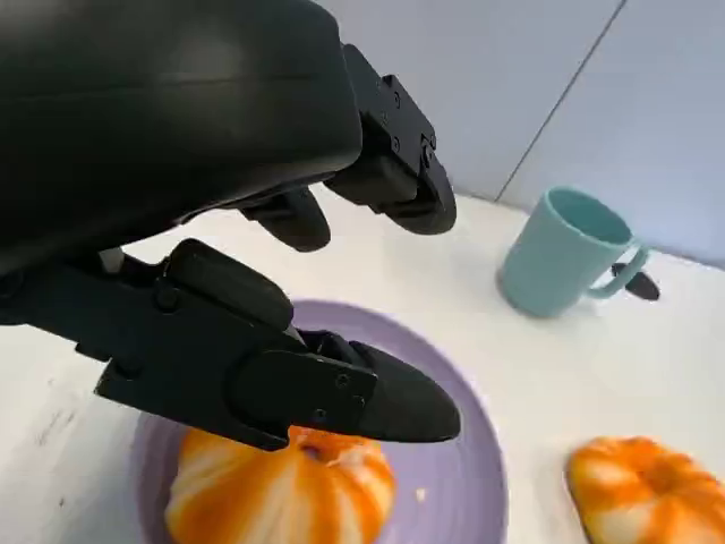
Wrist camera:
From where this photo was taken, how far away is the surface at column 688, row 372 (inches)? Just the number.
17
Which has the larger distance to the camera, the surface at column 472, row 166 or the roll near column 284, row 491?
surface at column 472, row 166
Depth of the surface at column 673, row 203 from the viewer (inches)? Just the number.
21
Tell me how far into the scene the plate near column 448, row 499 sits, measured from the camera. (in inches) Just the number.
10
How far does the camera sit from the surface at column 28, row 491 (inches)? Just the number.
8
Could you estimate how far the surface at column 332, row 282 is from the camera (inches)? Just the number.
14
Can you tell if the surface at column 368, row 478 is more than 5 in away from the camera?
Yes.
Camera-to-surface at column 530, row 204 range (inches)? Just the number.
21
